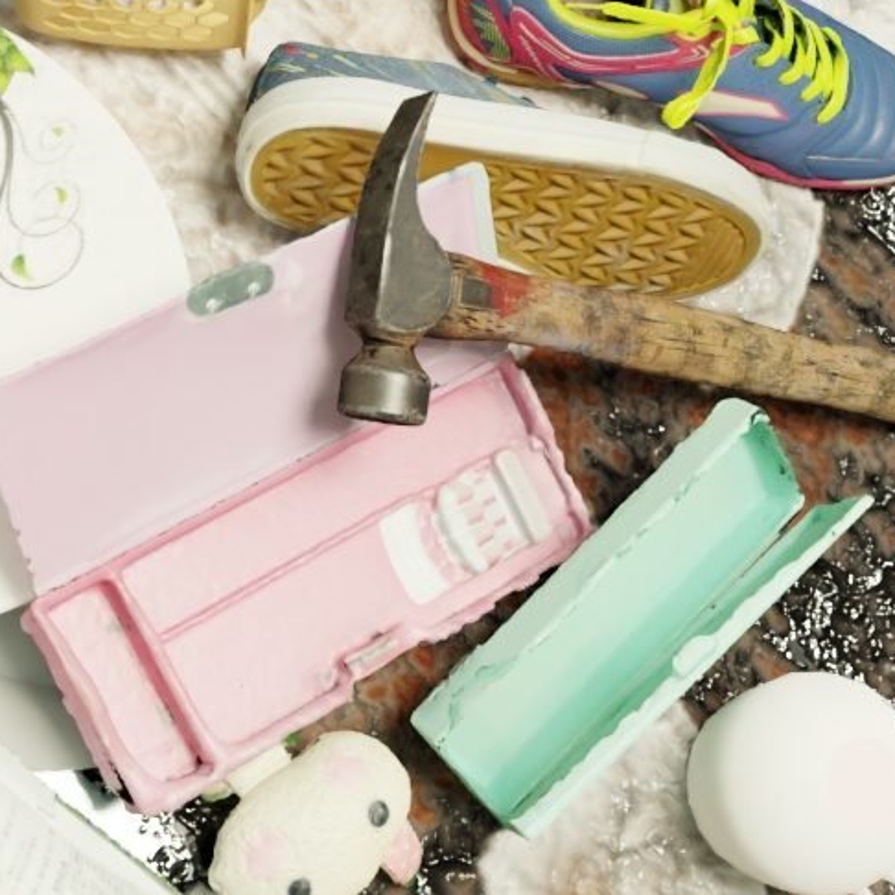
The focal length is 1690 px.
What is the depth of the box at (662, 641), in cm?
65.6
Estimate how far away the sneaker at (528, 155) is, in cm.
70.6
